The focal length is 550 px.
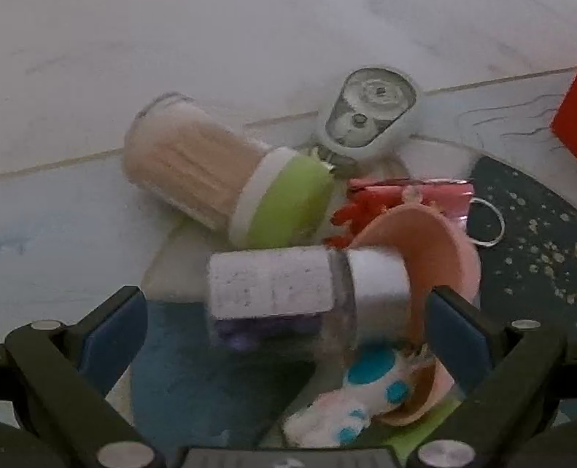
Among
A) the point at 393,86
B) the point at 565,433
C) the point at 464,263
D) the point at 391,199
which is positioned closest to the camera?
the point at 565,433

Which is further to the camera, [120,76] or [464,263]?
[120,76]

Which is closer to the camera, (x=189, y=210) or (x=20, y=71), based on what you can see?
(x=189, y=210)

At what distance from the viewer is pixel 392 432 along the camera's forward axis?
17.1 centimetres

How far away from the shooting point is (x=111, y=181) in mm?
230

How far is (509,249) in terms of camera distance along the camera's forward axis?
0.749 feet

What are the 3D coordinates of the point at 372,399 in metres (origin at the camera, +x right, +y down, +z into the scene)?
(0.027, 0.054, 0.166)

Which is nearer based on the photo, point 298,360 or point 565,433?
point 565,433

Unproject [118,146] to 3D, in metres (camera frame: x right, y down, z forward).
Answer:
(-0.082, -0.041, 0.243)

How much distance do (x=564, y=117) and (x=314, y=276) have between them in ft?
0.660

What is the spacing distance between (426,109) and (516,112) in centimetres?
5.9

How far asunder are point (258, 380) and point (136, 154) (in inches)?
3.77

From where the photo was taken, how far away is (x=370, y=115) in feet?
0.821

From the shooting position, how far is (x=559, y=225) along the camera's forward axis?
0.783ft

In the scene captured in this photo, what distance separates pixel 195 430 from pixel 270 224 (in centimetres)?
7.6

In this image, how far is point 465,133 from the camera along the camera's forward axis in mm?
274

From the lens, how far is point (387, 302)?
161mm

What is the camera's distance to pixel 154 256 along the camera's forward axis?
0.209 meters

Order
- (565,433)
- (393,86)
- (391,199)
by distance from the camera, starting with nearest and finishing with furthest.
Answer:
(565,433), (391,199), (393,86)

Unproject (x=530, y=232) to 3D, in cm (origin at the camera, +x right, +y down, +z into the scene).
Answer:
(11.4, 0.2, 23.4)

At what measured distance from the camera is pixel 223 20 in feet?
1.038

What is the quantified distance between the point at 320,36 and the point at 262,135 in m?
0.099

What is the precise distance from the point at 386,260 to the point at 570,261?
120 millimetres
